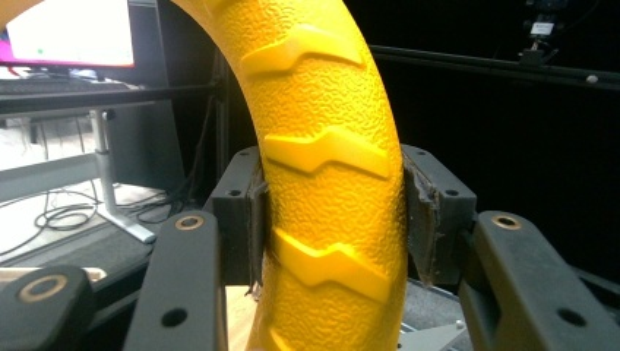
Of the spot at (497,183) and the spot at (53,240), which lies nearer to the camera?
The spot at (497,183)

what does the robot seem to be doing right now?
it's gripping a curved yellow object between its two fingers.

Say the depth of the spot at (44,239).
Roughly 1.52 metres

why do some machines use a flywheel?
a flywheel stores spinning energy so the machine runs more smoothly.

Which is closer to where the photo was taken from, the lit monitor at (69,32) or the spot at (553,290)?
The spot at (553,290)

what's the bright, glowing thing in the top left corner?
a lit monitor

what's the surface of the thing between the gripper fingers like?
it has a bumpy, pebbled texture with raised zigzag-like ridges across it.

